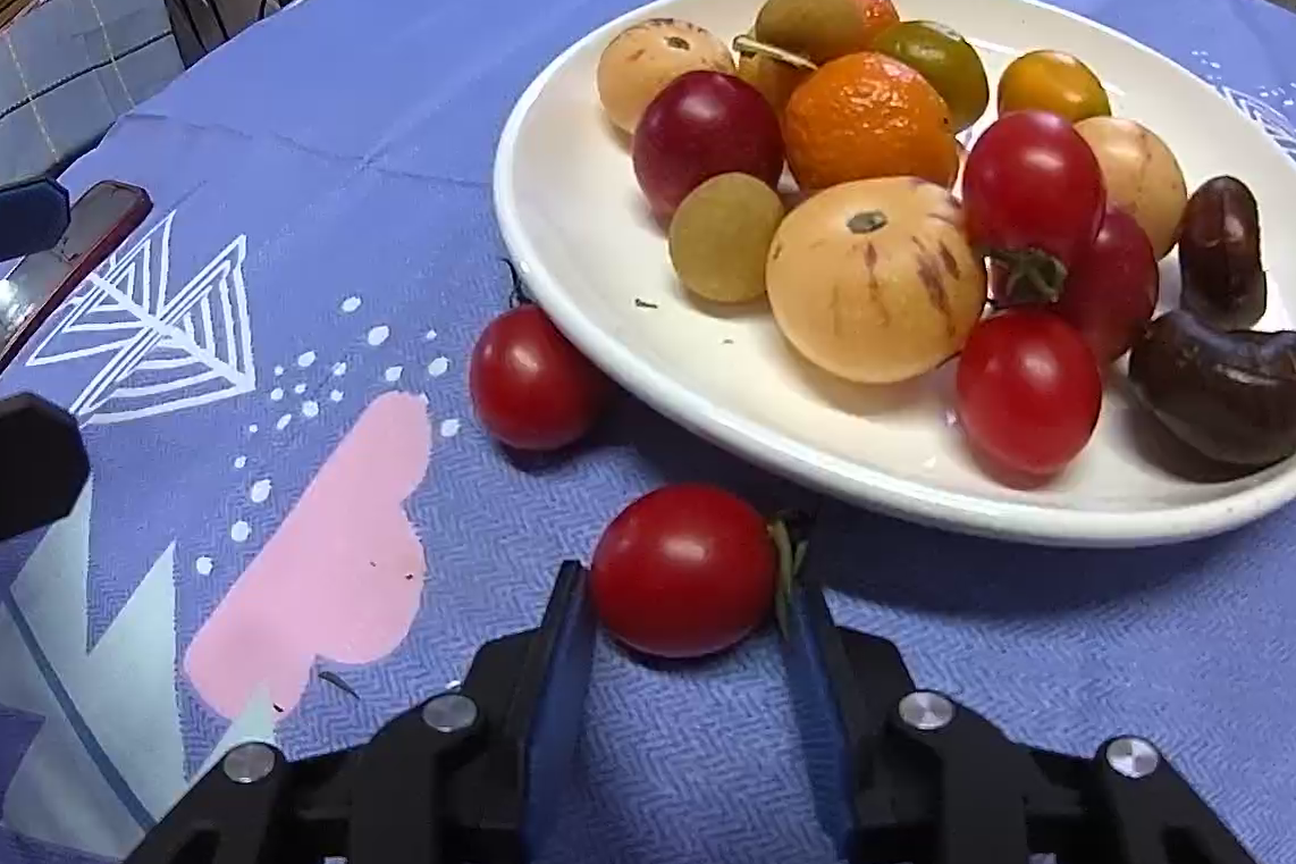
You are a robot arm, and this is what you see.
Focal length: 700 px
Query: To get to the orange at (866,116), does the cherry tomato at (683,567) need to travel up or down in the frame?
Result: up
Query: Relative to the cherry tomato at (683,567), where is the white plate at (815,418) along the camera's left/right, up/down and forward/back axes?
Result: right: 0.03 m, up: 0.02 m, forward: 0.03 m
Query: Is the cherry tomato at (683,567) too wide for a 0.02 m grip? (yes/no)
Result: yes
